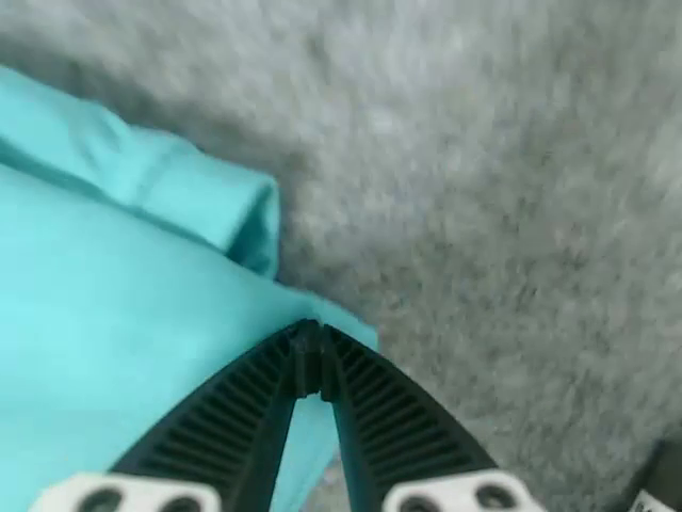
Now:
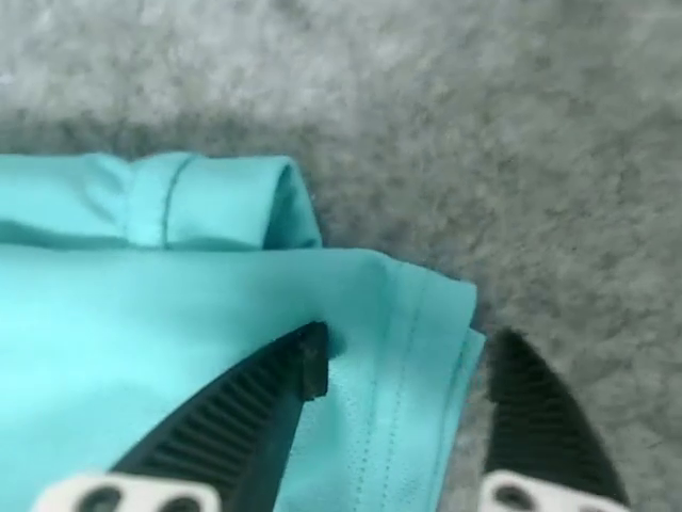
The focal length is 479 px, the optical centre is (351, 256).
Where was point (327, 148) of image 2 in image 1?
[305, 179]
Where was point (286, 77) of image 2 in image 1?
[293, 108]
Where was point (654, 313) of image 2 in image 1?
[514, 409]
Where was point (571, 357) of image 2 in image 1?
hidden
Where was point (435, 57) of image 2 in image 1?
[417, 143]
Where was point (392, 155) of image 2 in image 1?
[356, 206]
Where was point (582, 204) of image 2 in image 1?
[487, 301]
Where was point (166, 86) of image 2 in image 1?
[183, 71]
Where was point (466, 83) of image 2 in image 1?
[433, 173]
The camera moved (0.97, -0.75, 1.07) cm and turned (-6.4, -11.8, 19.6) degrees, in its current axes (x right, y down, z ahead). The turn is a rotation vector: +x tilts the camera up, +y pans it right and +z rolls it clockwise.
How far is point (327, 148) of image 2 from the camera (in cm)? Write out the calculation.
In image 1: (305, 179)
Lens distortion: small
With the camera's turn undone = (305, 179) rotated by (6.4, 11.8, -19.6) degrees = (369, 128)
Parallax in x = 369 − 327 = 42 px
Pixels from centre = 369 − 351 = 18 px
Depth = (focal length × move right − pixels from centre × move ahead) / parallax = (479 × 0.97 − 18 × 1.07) / 42 = (464.63 − 19.26) / 42 = 445.37 / 42 = 10.6 cm
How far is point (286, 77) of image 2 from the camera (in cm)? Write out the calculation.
In image 1: (293, 108)
Lens distortion: small
With the camera's turn undone = (293, 108) rotated by (6.4, 11.8, -19.6) degrees = (333, 63)
Parallax in x = 333 − 286 = 47 px
Pixels from centre = 333 − 351 = -18 px
Depth = (focal length × move right − pixels from centre × move ahead) / parallax = (479 × 0.97 − (-18) × 1.07) / 47 = (464.63 − (-19.26)) / 47 = 483.89 / 47 = 10.3 cm
